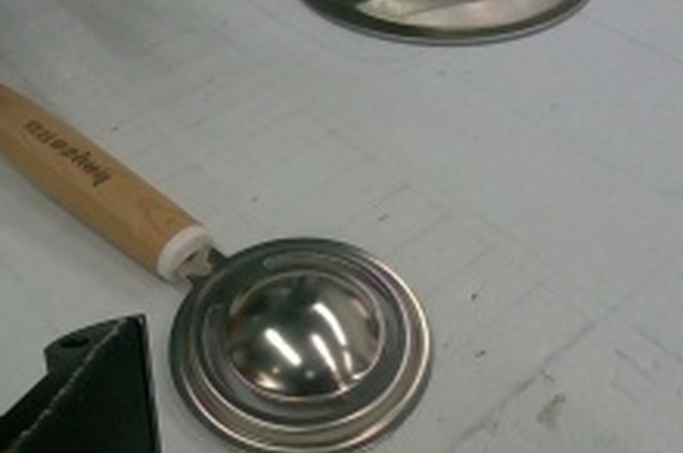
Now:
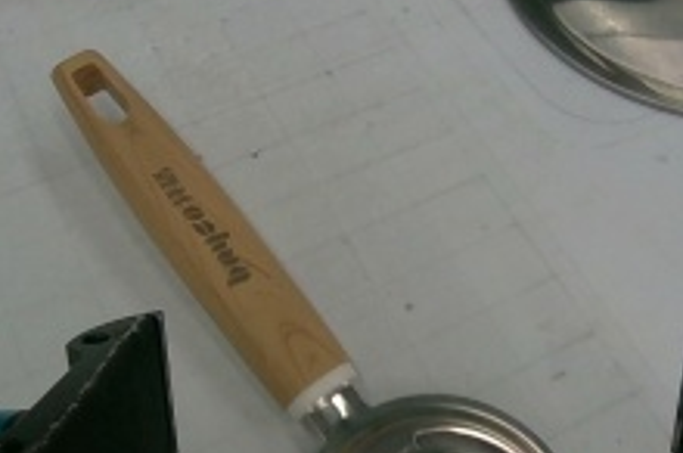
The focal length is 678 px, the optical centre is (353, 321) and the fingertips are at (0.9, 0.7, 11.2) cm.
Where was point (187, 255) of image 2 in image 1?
[56, 174]
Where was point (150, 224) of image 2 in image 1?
[25, 168]
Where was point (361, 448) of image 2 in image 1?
[220, 280]
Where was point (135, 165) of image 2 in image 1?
[6, 123]
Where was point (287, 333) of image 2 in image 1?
[146, 209]
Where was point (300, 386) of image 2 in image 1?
[162, 243]
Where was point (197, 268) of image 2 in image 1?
[66, 180]
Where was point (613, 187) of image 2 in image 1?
[406, 96]
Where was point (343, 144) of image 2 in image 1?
[186, 109]
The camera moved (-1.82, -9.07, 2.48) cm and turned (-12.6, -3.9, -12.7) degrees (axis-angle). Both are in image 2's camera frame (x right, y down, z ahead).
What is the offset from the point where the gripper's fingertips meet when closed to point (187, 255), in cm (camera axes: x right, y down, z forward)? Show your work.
Match in image 1: (56, 174)
Lens distortion: small
Corrected for the turn = (56, 174) rotated by (12.6, 3.9, 12.7) degrees = (145, -48)
Shift in y = -48 - 255 = -303 px
Pixels from centre = -48 - 321 = -369 px
Depth = (focal length · move down - pixels from centre · move ahead) / shift = (678 · (-9.07) - (-369) · 2.48) / (-303) = (-6149.46 - (-915.12)) / (-303) = -5234.34 / (-303) = 17.3 cm
Right of the camera = (x - centre x) · depth / focal length = (187 - 353) · 17.3 / 678 = -4.2 cm
Down from the camera = (y - centre y) · depth / focal length = (255 - 321) · 17.3 / 678 = -1.7 cm
From the fingertips = (right, down, depth) - fingertips = (-4.2, -1.7, 17.3) - (0.9, 0.7, 11.2) = (-5.1, -2.4, 6.1) cm
Between the fingers? no
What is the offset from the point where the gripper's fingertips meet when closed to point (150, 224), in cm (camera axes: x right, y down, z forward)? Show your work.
Match in image 1: (25, 168)
Lens distortion: small
Corrected for the turn = (25, 168) rotated by (12.6, 3.9, 12.7) degrees = (114, -61)
Shift in y = -61 - 224 = -285 px
Pixels from centre = -61 - 321 = -382 px
Depth = (focal length · move down - pixels from centre · move ahead) / shift = (678 · (-9.07) - (-382) · 2.48) / (-285) = (-6149.46 - (-947.36)) / (-285) = -5202.1 / (-285) = 18.3 cm
Right of the camera = (x - centre x) · depth / focal length = (150 - 353) · 18.3 / 678 = -5.5 cm
Down from the camera = (y - centre y) · depth / focal length = (224 - 321) · 18.3 / 678 = -2.6 cm
From the fingertips = (right, down, depth) - fingertips = (-5.5, -2.6, 18.3) - (0.9, 0.7, 11.2) = (-6.4, -3.3, 7.1) cm
Between the fingers? no
